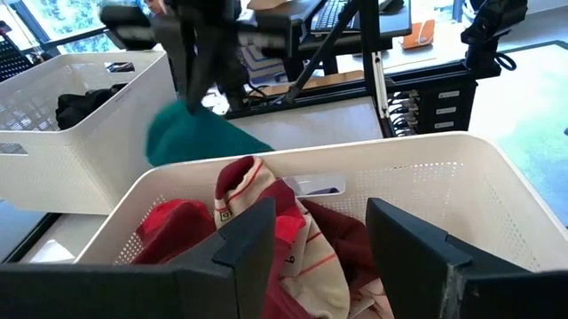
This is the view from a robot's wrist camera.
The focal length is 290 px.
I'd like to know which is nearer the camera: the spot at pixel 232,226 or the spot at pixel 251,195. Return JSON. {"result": "spot at pixel 232,226"}
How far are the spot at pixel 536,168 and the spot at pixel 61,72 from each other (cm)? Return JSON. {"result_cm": 198.0}
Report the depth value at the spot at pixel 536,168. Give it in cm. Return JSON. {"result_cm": 142.5}
